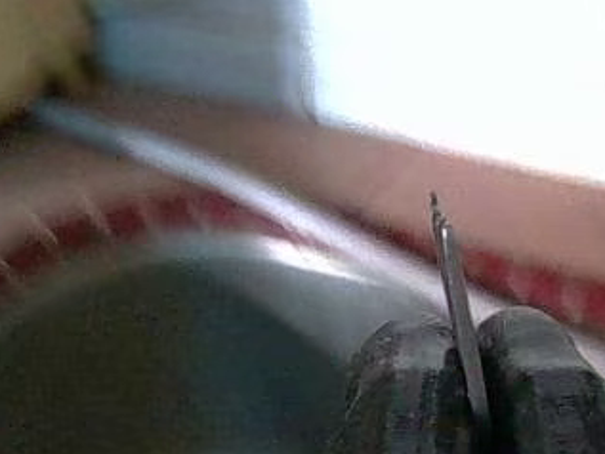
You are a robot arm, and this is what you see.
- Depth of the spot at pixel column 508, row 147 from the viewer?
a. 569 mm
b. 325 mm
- b.
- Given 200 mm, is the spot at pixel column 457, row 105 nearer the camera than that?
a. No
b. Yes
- a.
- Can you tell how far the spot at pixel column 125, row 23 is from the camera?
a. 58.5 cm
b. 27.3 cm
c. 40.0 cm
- c.
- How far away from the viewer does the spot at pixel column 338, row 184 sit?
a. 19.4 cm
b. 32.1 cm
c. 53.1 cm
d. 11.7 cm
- b.
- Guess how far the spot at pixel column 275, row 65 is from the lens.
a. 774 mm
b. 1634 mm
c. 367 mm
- c.
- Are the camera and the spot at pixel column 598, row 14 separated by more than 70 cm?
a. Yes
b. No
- b.
